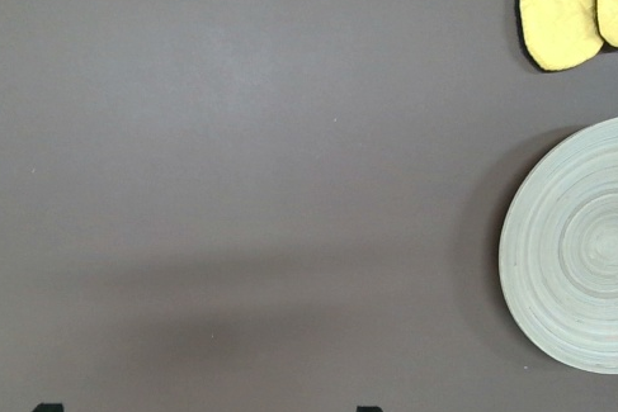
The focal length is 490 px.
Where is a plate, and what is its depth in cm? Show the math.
Pixel: (574, 231)
Opposite edges: (572, 135), (572, 365)
Size in pixels = 365 − 135 = 230 px
Actual size ≈ 27.4 cm
Depth = focal length × actual size / size in pixels = 490 × 27.4 / 230 = 58.4 cm
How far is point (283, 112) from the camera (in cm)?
54.6
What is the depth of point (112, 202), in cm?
55.8
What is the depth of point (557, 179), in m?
0.549
